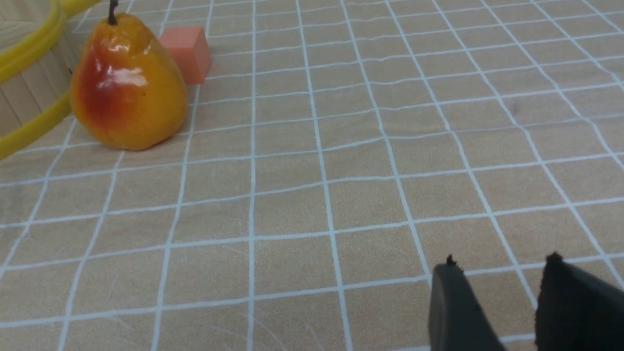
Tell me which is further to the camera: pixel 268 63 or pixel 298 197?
pixel 268 63

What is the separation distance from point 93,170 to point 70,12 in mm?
304

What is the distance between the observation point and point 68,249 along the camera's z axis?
0.29 metres

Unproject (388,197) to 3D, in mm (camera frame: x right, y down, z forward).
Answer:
(48, 14, 297)

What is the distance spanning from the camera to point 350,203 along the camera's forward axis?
0.30 metres

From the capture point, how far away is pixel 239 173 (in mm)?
326

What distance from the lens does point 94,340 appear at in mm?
240

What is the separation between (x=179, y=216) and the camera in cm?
30.1

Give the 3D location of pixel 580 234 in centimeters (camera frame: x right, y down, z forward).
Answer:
(14.9, 3.3, 26.3)

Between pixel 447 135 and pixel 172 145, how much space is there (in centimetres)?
20.2

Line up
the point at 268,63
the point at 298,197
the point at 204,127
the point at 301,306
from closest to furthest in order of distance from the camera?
the point at 301,306 → the point at 298,197 → the point at 204,127 → the point at 268,63

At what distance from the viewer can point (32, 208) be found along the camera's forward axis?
31.8 centimetres

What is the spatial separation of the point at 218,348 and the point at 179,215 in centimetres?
9.9

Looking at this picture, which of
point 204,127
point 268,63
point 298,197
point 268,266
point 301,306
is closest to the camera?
point 301,306

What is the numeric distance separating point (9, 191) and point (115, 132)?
85 mm

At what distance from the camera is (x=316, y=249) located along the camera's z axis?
0.27 metres

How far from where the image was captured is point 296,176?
12.58 inches

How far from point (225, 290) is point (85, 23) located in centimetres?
42.4

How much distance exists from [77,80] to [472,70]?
1.005 ft

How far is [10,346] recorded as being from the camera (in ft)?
0.80

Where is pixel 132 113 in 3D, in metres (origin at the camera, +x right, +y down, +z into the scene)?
(-0.123, -0.043, 0.327)

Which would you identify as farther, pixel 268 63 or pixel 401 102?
pixel 268 63

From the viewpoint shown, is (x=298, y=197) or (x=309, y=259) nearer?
(x=309, y=259)
